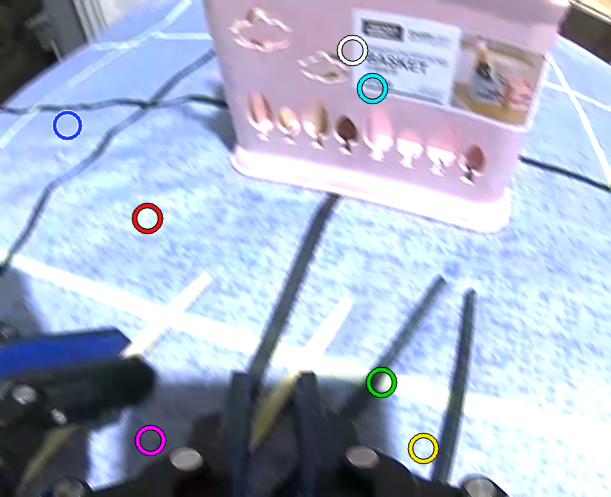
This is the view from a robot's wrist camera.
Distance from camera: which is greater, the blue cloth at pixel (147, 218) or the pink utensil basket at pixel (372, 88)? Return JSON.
{"estimate": "blue cloth"}
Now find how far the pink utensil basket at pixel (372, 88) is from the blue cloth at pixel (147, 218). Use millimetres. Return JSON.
{"estimate_mm": 122}
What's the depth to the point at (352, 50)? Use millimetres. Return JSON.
{"estimate_mm": 131}
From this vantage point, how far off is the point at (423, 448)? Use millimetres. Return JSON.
{"estimate_mm": 107}
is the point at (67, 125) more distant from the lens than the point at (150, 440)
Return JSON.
{"estimate": true}
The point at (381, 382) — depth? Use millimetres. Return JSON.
{"estimate_mm": 123}
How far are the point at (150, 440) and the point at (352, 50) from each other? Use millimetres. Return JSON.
{"estimate_mm": 159}
